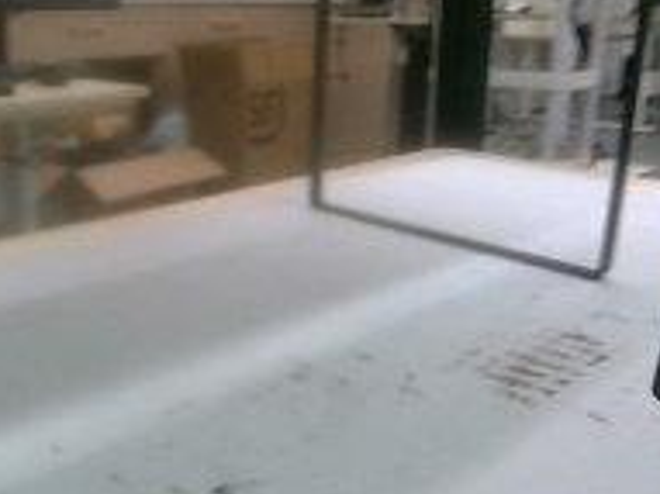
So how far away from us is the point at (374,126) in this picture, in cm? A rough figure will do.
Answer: 337
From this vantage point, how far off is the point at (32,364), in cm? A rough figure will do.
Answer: 29
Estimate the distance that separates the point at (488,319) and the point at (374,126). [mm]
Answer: 3067
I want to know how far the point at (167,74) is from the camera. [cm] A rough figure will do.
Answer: 276
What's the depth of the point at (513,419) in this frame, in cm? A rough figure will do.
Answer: 27
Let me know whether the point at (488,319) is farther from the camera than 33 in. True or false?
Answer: False
